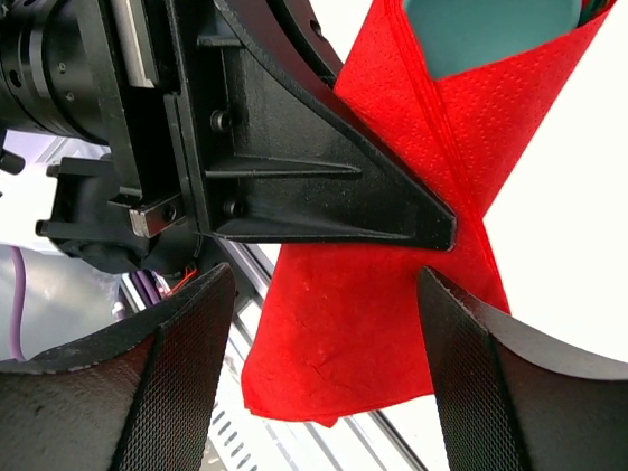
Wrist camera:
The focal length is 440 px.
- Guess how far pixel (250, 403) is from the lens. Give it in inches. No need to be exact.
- 8 inches
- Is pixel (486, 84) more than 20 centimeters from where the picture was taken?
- no
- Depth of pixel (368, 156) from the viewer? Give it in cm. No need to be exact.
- 13 centimeters
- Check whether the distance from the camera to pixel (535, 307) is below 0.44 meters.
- yes
